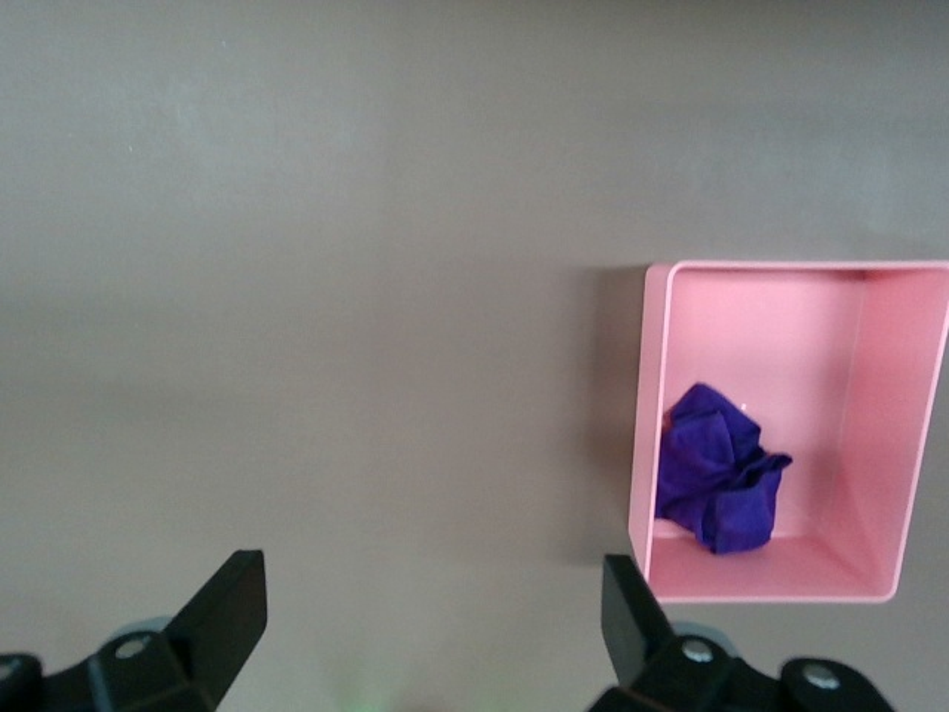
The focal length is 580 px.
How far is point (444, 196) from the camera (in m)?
0.56
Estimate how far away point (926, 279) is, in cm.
50.5
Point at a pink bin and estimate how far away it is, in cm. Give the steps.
Location: (825, 349)
Opposite edges: (787, 599), (789, 262)
Size in the image = √((789 - 787)² + (599 - 262)²) = 337 px
True size ≈ 33.0 cm
Distance = focal length · true size / size in the image = 580 · 33.0 / 337 = 56.8 cm
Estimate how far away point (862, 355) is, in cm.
58.5
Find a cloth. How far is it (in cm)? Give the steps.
Location: (719, 481)
Opposite edges: (700, 544), (737, 408)
Size in the image = √((737 - 700)² + (544 - 408)²) = 141 px
True size ≈ 14.9 cm
Distance = focal length · true size / size in the image = 580 · 14.9 / 141 = 61.3 cm
